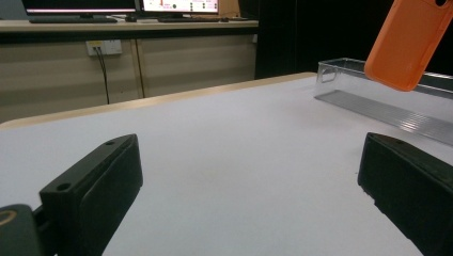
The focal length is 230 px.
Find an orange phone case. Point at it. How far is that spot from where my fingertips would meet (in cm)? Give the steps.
Where the fingertips would meet: pixel (246, 143), depth ≈ 11.4 cm
Orange phone case: pixel (417, 19), depth ≈ 28.1 cm
Forward = object depth - fingertip depth = 28.1 - 11.4 = 16.7 cm
Right of the fingertips ≈ 22.2 cm
Down from the fingertips ≈ -14.0 cm
Distance = √(forward² + right² + down²) = √(16.7² + 22.2² + (-14.0)²) = 31.1 cm
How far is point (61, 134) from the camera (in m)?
0.324
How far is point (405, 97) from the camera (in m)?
0.349
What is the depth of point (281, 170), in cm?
26.6
